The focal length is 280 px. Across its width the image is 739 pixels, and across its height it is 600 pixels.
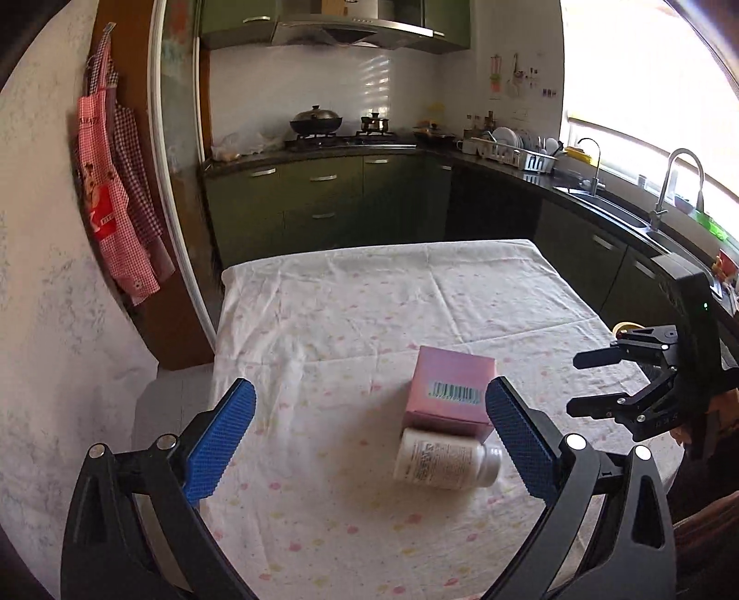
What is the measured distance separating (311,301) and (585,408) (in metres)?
0.364

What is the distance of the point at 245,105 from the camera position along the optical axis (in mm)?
1390

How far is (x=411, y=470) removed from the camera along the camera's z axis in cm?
18.7

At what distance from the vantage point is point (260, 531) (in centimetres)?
16.5

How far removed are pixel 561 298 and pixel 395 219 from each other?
1416 mm

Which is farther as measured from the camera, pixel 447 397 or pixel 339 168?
pixel 339 168

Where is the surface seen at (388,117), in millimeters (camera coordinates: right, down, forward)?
(162, -1381, 1777)

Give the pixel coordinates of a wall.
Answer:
[41, 323]

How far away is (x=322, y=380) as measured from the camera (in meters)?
0.301

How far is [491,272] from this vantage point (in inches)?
19.24

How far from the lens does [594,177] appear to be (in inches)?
36.62

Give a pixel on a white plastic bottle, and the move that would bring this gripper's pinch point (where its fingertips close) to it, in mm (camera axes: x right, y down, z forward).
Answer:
(445, 456), offset (60, 81, 57)

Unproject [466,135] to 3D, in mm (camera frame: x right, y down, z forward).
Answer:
(661, -1119, 1561)

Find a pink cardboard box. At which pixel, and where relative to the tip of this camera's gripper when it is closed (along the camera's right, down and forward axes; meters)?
(450, 393), offset (0.071, 0.040, 0.094)

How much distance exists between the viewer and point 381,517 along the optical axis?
0.184m

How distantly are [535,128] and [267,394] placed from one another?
1872 millimetres

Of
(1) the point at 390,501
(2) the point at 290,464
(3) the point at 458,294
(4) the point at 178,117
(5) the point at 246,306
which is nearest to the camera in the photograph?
(1) the point at 390,501

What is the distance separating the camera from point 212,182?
119.7 cm

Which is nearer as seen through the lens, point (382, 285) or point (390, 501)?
point (390, 501)

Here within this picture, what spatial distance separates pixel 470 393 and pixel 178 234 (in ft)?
3.140
